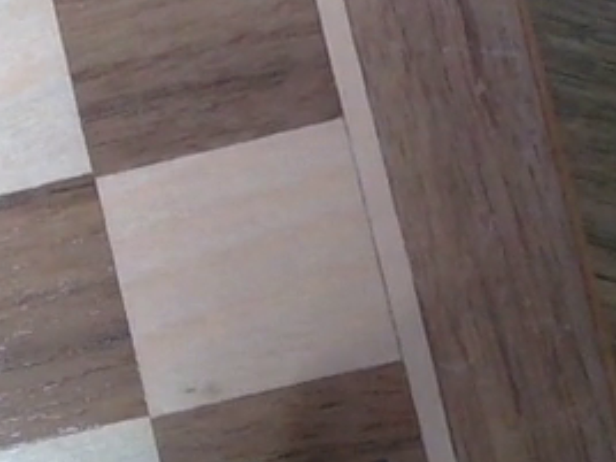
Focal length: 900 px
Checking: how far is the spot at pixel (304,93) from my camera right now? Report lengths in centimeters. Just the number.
10.6
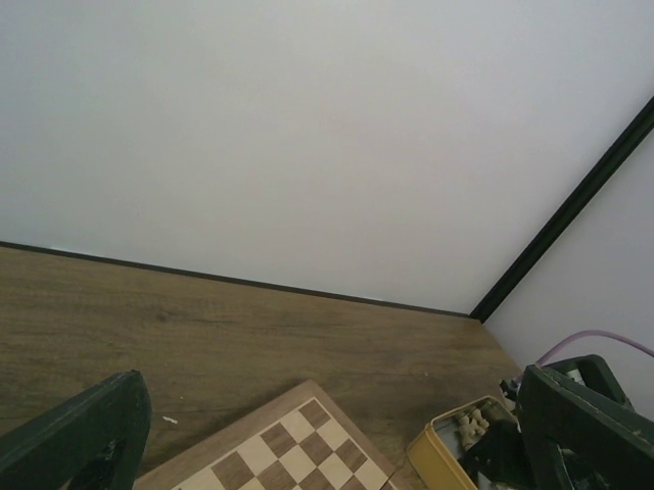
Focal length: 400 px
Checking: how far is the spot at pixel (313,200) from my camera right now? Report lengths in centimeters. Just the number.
64.1
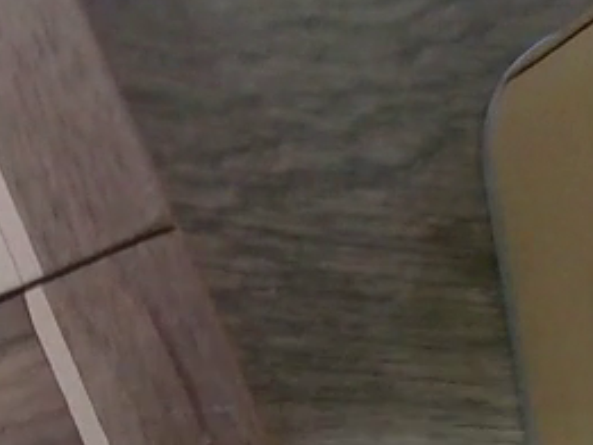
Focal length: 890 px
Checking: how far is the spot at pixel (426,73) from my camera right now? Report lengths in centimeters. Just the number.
16.0
